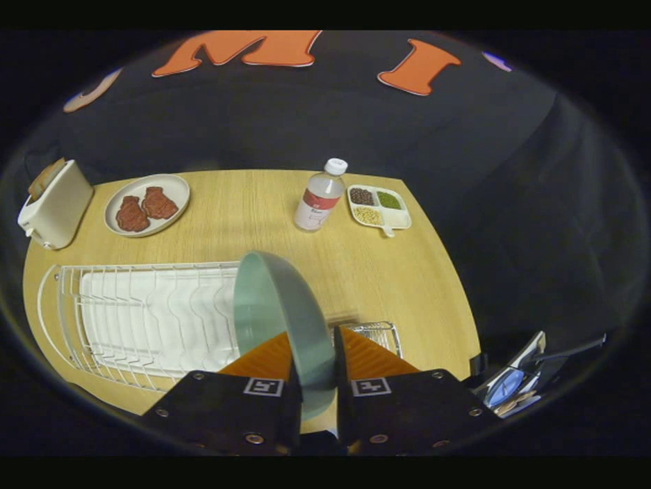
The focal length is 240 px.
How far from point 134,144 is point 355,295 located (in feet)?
1.932

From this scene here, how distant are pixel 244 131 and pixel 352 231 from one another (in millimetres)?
321

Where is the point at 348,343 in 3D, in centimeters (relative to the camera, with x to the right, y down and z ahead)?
(1.3, 5.3, 11.7)

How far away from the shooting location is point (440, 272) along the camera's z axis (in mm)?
508

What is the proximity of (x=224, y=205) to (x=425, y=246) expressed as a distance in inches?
18.51

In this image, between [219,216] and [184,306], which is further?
[219,216]

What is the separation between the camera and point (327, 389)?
0.100 meters

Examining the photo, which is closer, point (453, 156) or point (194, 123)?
point (194, 123)

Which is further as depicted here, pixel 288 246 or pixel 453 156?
pixel 453 156

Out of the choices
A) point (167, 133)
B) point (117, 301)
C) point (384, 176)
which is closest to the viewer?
point (117, 301)

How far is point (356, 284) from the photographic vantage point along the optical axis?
42.7 cm

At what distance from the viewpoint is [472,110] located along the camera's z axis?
43.7 centimetres

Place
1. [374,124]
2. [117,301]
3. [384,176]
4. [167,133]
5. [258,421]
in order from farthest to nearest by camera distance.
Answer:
[384,176], [374,124], [167,133], [117,301], [258,421]

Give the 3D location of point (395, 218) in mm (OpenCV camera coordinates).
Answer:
(172, -64, 554)

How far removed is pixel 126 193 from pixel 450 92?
2.591 ft

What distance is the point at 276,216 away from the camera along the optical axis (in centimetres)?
46.0

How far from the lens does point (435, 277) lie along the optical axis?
0.493m

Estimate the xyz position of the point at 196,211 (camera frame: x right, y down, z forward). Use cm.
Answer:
(-25.3, -7.0, 40.8)

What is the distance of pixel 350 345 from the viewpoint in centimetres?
11.5

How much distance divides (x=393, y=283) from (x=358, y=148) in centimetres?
33.8

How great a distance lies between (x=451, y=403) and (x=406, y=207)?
573 millimetres

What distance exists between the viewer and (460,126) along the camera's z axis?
49.2cm

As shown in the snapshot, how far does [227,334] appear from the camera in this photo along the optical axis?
311 mm
